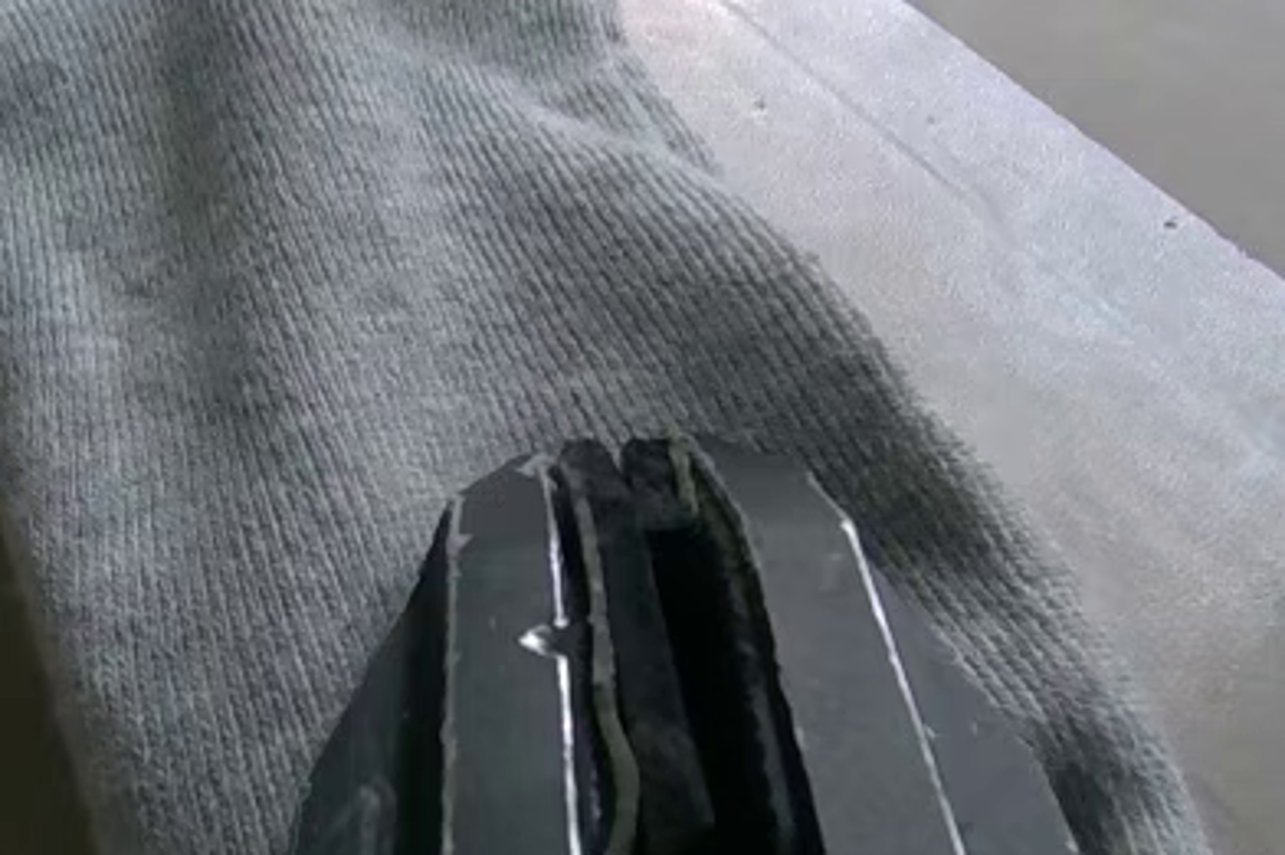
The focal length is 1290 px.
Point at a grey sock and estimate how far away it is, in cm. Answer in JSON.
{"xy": [313, 204], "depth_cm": 11.9}
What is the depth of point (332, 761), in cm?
6.6
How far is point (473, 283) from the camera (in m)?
0.12
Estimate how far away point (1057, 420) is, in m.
0.13
